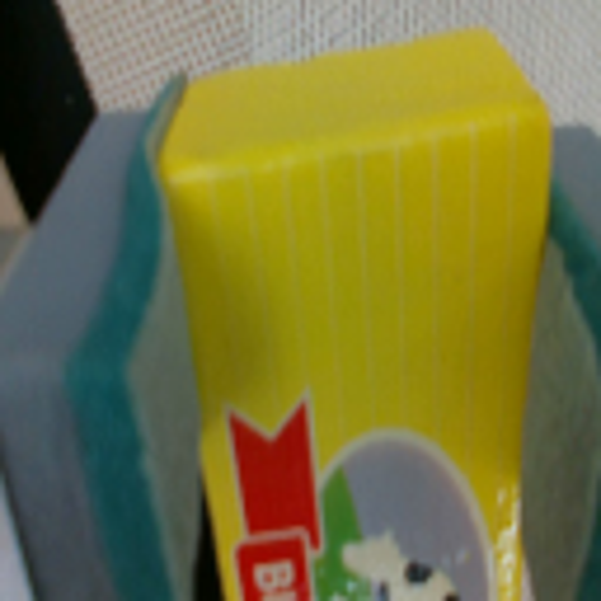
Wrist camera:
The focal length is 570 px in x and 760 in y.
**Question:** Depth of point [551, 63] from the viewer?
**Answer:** I'd estimate 15.5 cm.

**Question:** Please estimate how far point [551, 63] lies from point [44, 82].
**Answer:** Roughly 13.4 cm.

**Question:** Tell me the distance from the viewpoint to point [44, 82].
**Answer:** The camera is 14.9 cm from point [44, 82].

